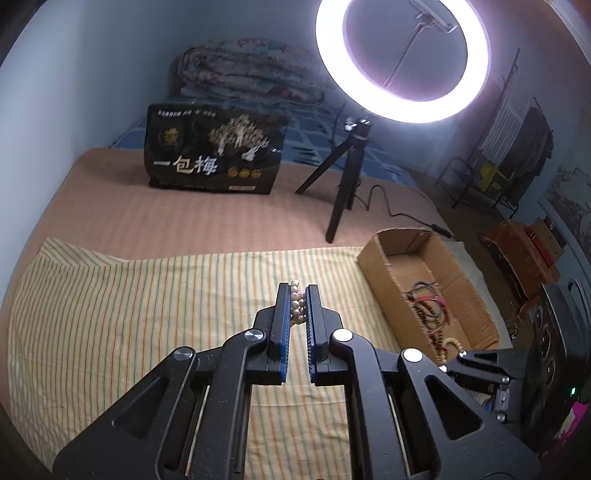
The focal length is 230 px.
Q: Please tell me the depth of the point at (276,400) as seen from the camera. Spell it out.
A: One hundred eighty-four millimetres.
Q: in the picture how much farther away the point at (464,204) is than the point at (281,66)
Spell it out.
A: Nine hundred eighty-five millimetres.
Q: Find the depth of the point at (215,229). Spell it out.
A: Three hundred twenty-four millimetres.
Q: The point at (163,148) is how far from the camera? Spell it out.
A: Three hundred five millimetres.
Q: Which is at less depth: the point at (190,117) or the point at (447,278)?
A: The point at (190,117).
